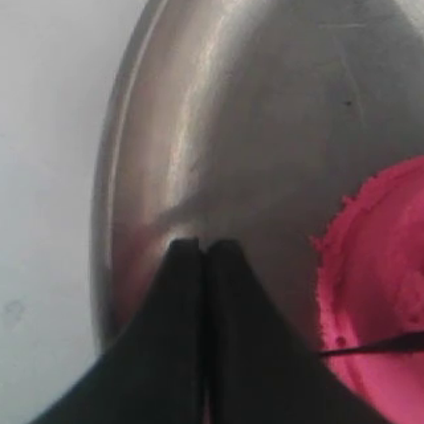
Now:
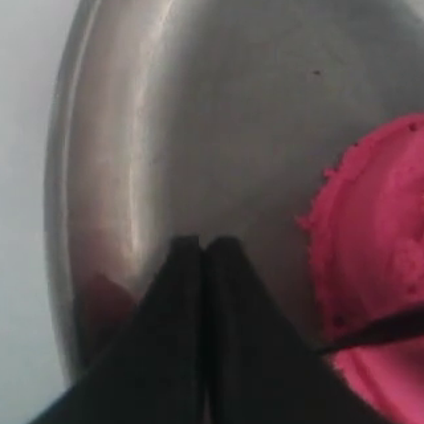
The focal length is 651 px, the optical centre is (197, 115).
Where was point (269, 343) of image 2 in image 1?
on the gripper
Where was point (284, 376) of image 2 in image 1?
on the gripper
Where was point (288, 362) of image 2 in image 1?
on the gripper
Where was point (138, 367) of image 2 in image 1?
on the gripper
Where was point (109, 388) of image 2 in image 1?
on the gripper
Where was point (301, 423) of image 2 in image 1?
on the gripper
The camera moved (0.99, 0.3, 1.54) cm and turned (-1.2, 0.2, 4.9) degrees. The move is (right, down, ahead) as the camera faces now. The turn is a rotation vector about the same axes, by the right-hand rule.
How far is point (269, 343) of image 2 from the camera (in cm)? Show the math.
Same point in image 1: it moves with the camera, so can't triangulate
Depth ≈ 8.2 cm
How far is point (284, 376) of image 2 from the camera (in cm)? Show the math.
Same point in image 1: it moves with the camera, so can't triangulate
Depth ≈ 7.5 cm
